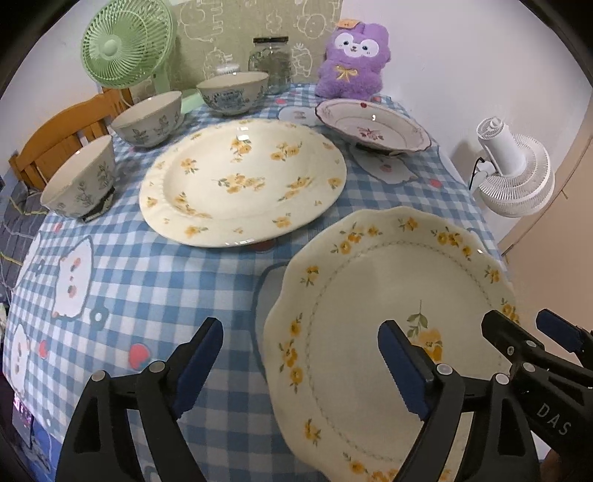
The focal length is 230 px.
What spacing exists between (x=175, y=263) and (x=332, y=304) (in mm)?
134

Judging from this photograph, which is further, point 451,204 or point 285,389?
point 451,204

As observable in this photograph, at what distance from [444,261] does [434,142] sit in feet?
0.885

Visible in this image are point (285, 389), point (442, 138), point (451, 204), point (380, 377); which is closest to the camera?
point (285, 389)

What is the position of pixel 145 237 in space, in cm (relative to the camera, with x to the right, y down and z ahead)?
(-15.1, -2.1, 18.7)

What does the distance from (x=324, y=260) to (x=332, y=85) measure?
0.411m

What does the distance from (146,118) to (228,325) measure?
0.953 feet

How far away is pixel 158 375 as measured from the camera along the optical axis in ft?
0.203

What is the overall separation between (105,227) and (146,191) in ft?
0.290

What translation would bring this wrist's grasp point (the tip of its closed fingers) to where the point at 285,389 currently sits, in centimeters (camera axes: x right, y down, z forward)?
(-0.7, 3.2, -2.8)

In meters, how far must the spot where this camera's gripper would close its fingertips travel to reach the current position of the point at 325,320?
0.021

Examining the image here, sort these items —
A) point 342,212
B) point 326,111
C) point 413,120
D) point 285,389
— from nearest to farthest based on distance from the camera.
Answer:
point 285,389, point 342,212, point 326,111, point 413,120

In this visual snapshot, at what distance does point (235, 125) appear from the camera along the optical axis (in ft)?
0.806

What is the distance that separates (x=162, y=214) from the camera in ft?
0.526

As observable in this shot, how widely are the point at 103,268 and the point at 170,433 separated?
210 mm

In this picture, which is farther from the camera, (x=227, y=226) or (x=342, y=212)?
(x=342, y=212)

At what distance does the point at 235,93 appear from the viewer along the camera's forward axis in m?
0.265

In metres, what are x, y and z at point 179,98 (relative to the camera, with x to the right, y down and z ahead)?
(-0.178, -0.239, 0.243)

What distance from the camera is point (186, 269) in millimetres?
173

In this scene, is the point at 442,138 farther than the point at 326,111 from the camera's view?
Yes

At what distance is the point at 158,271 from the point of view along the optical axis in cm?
17.0

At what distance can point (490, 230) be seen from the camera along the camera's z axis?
22.1 centimetres

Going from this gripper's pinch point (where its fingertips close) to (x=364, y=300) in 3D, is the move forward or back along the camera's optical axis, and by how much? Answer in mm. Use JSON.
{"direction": "forward", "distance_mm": 24}

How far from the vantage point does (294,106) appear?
1.161ft

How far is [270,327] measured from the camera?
118 millimetres

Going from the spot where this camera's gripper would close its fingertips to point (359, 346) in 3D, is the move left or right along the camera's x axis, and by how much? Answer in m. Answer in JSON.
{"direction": "right", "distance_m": 0.039}

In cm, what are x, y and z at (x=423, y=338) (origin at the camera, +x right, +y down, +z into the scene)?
(9.2, 5.9, 14.4)
